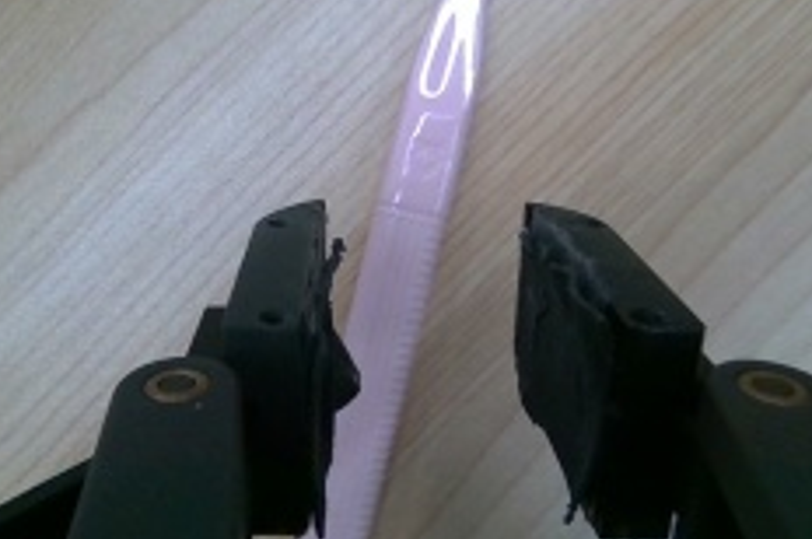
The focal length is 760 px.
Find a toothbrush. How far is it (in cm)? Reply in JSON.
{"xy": [393, 285], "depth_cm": 12.9}
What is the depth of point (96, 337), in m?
0.14
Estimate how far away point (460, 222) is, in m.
0.14
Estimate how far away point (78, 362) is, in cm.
13.8
